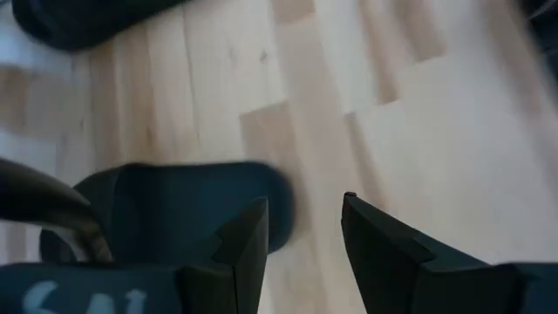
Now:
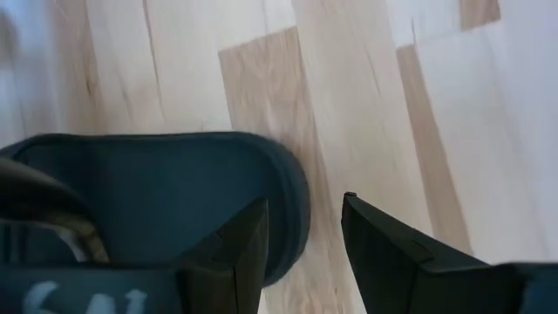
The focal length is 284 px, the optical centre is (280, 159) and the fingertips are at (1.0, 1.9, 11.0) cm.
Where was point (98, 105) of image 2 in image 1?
[154, 146]
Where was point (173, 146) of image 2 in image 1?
[209, 171]
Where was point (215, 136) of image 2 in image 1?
[236, 165]
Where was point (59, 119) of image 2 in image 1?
[125, 155]
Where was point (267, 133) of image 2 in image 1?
[270, 164]
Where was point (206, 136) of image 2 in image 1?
[229, 165]
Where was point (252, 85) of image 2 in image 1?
[260, 135]
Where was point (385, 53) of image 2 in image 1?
[339, 117]
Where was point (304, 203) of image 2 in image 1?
[293, 211]
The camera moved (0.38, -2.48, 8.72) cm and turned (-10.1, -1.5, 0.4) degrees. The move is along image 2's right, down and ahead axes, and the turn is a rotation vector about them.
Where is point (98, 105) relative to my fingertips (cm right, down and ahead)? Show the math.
Same point in image 1: (154, 146)
Lens distortion: small
Without the rotation = (154, 146) rotated by (10.1, 1.5, -0.4) degrees = (160, 96)
Disparity in x = 160 - 98 = 62 px
Pixels from centre = 160 - 280 = -120 px
Depth = (focal length * move right - pixels from centre * move ahead) / disparity = (284 * 0.38 - (-120) * 8.72) / 62 = (107.92 - (-1046.4)) / 62 = 1154.32 / 62 = 18.6 cm
Right of the camera: about -12.1 cm
Down from the camera: about -3.6 cm
From the fingertips = (right, down, depth) - fingertips = (-12.1, -3.6, 18.6) - (1.0, 1.9, 11.0) = (-13.1, -5.5, 7.6) cm
Between the fingers? no
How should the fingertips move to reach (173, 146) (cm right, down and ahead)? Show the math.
Same point in image 1: (209, 171)
Lens distortion: small
Without the rotation = (209, 171) rotated by (10.1, 1.5, -0.4) degrees = (216, 121)
Disparity in x = 216 - 173 = 43 px
Pixels from centre = 216 - 280 = -64 px
Depth = (focal length * move right - pixels from centre * move ahead) / disparity = (284 * 0.38 - (-64) * 8.72) / 43 = (107.92 - (-558.08)) / 43 = 666 / 43 = 15.5 cm
Right of the camera = (x - centre x) * depth / focal length = (173 - 280) * 15.5 / 284 = -5.8 cm
Down from the camera = (y - centre y) * depth / focal length = (146 - 159) * 15.5 / 284 = -0.7 cm
From the fingertips = (right, down, depth) - fingertips = (-5.8, -0.7, 15.5) - (1.0, 1.9, 11.0) = (-6.8, -2.6, 4.5) cm
Between the fingers? no
